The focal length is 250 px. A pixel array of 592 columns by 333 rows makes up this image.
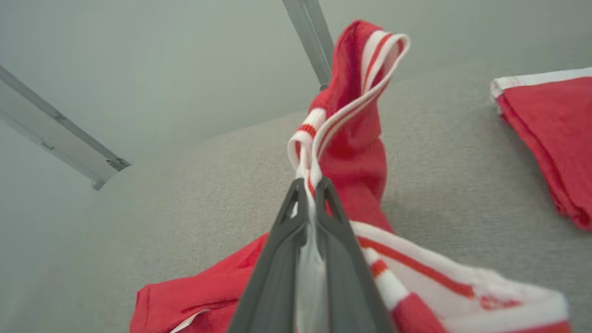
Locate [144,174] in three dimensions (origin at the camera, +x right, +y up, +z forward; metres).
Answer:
(-0.322, -0.018, 0.541)

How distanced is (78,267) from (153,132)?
0.667m

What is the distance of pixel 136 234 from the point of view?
0.405 meters

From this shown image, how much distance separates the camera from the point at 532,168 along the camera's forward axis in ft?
0.716

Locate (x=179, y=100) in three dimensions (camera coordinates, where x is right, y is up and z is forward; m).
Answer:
(-0.387, 0.220, 0.849)

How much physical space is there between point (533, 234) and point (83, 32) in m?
1.038

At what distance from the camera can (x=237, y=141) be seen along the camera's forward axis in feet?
1.512

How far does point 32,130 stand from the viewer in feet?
2.926

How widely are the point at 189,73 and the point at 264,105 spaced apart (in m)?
0.240

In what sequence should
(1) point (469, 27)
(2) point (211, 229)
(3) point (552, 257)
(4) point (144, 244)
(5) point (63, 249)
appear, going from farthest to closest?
1. (1) point (469, 27)
2. (5) point (63, 249)
3. (4) point (144, 244)
4. (2) point (211, 229)
5. (3) point (552, 257)

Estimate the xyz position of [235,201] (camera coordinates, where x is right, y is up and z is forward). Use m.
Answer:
(-0.083, -0.048, 0.350)

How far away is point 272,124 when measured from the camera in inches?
17.78

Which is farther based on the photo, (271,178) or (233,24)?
(233,24)

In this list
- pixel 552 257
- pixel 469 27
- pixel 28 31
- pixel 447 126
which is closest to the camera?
pixel 552 257

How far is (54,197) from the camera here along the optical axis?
2.961 ft

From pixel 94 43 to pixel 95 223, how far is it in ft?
1.824

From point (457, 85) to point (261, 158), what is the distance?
291 mm

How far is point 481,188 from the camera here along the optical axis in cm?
22.7

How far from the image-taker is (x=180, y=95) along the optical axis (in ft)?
2.729

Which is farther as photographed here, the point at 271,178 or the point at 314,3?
the point at 314,3

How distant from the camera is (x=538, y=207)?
0.651 ft

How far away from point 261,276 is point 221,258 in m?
0.260

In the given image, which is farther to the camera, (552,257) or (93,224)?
(93,224)
